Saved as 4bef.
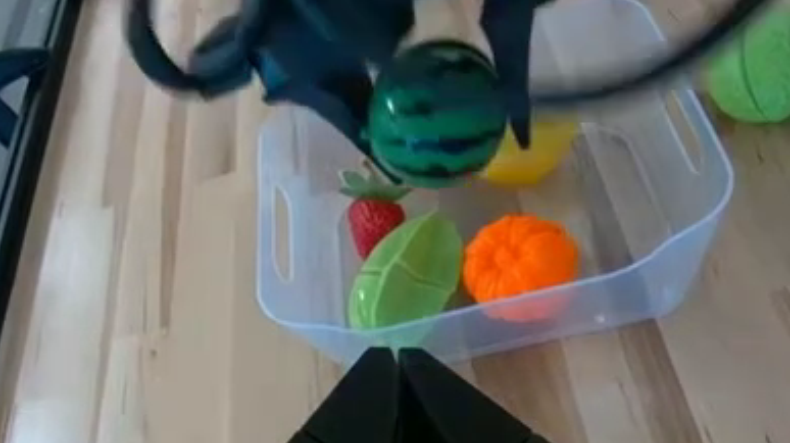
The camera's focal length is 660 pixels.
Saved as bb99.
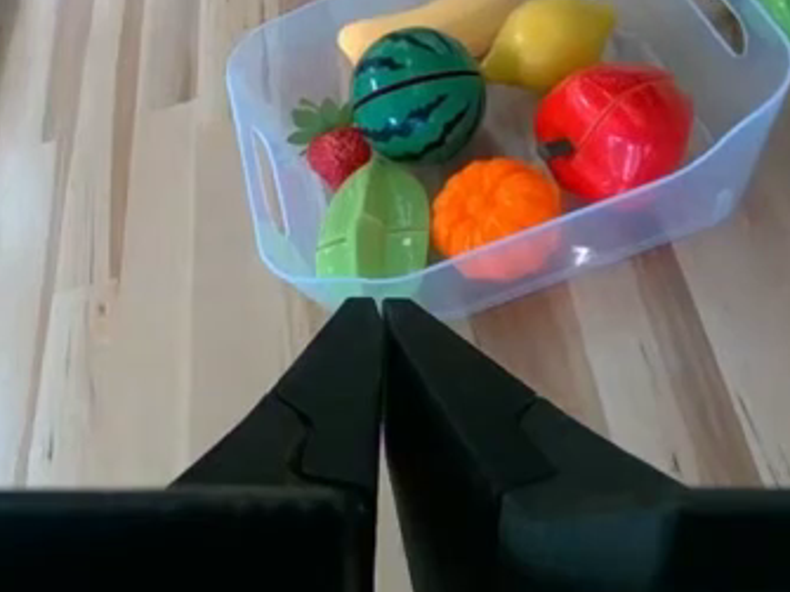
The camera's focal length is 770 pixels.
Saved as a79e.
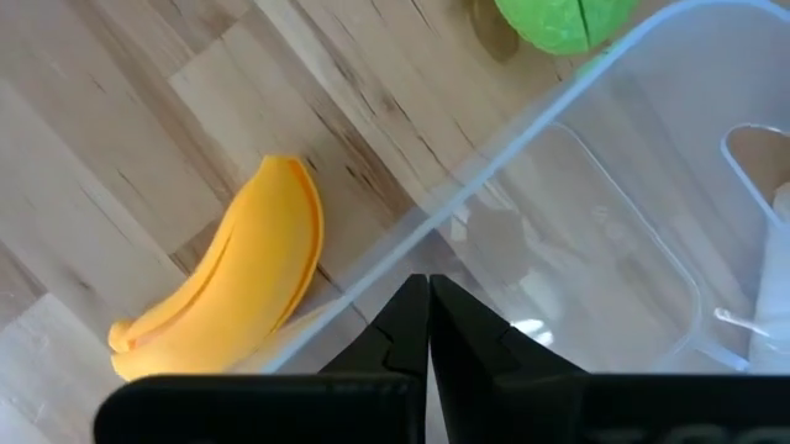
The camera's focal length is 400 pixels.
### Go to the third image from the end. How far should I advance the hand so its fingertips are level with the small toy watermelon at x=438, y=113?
~6.4 in.

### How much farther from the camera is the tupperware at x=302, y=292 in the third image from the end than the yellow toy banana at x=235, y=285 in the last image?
9.1 in.

